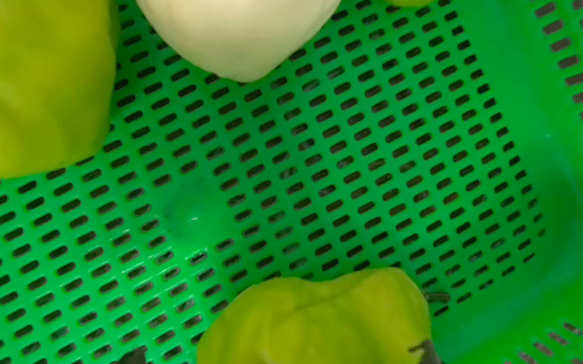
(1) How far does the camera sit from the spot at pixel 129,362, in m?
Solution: around 0.087 meters
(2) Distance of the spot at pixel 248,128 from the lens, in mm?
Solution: around 142 millimeters
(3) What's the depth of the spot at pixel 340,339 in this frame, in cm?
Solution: around 9.9 centimeters
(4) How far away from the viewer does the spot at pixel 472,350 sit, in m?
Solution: around 0.155 meters
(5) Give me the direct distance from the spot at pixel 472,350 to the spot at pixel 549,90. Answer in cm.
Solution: around 10.6 centimeters
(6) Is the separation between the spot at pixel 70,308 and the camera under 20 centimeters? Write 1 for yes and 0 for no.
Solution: 1
